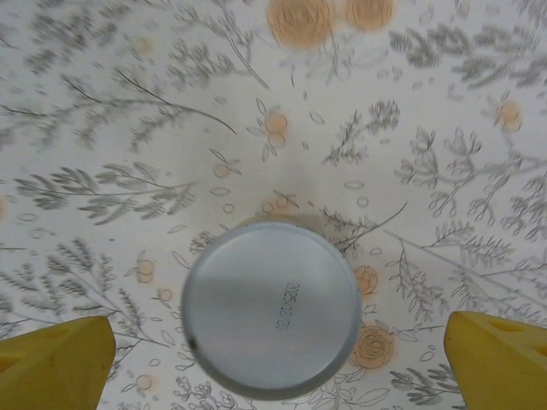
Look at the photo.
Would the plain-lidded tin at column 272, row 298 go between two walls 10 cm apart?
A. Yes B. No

A

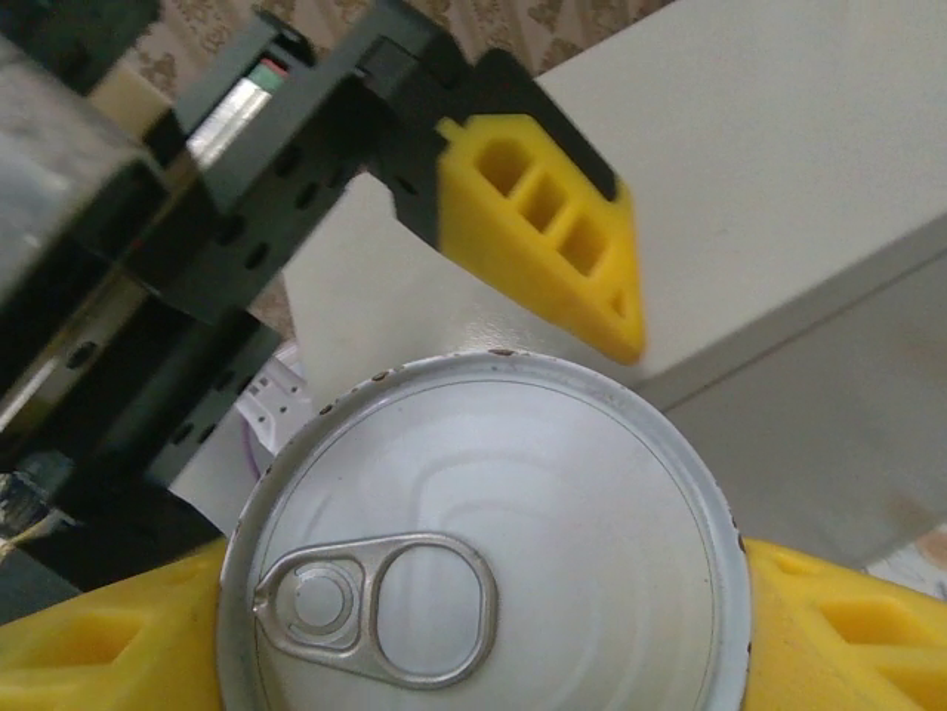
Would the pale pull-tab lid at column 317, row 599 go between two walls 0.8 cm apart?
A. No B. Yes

A

